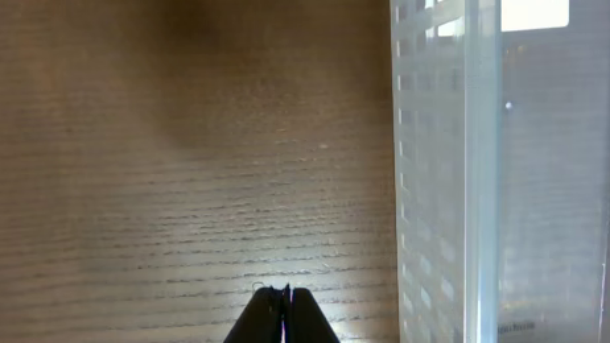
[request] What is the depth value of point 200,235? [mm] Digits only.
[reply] 185
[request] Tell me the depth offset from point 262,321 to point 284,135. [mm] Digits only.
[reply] 108
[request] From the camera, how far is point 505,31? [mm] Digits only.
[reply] 188
